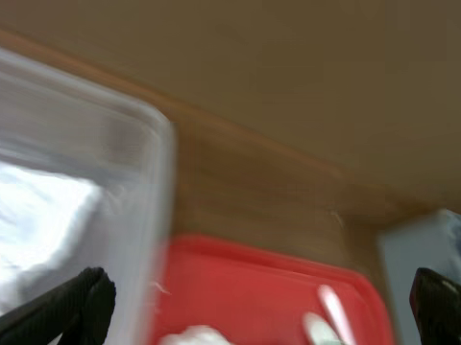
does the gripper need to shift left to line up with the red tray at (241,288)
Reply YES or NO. YES
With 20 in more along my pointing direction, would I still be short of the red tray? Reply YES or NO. NO
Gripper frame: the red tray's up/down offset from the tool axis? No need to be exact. Estimate: 7 in down.
